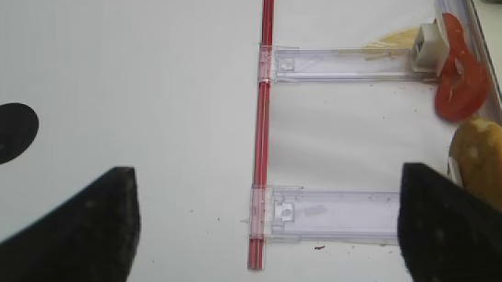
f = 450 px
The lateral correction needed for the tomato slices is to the right.
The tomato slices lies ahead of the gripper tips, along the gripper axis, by 244 mm.
